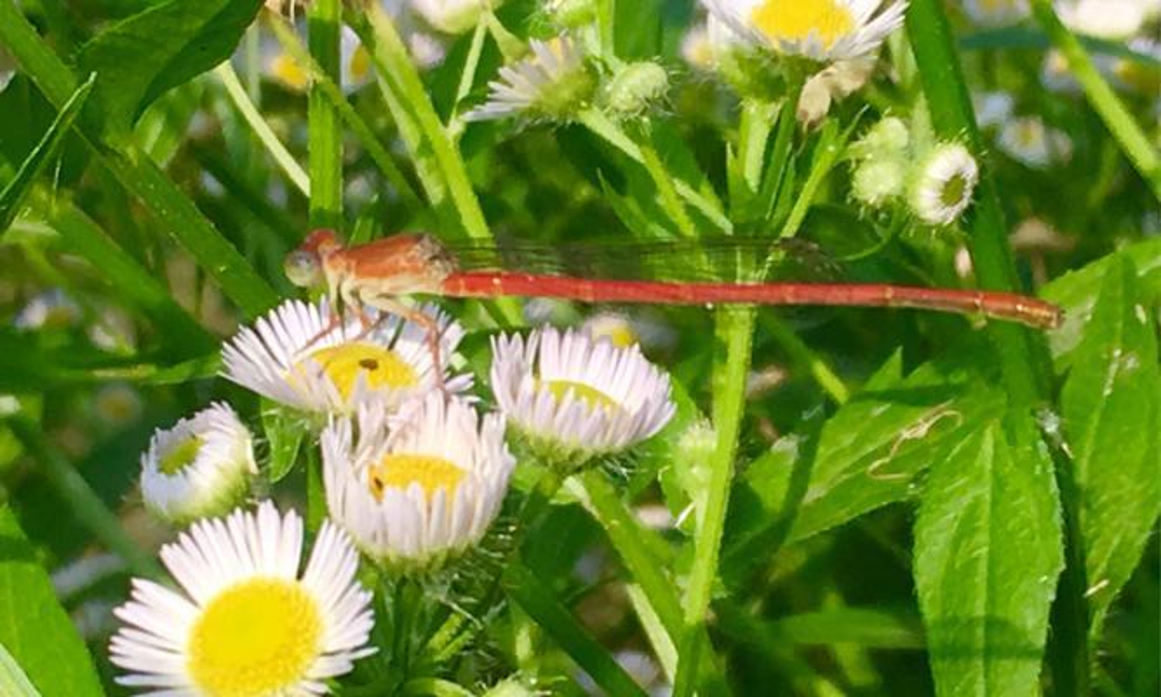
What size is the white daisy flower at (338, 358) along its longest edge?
1.2 cm
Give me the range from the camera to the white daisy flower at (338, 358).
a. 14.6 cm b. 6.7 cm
a. 14.6 cm
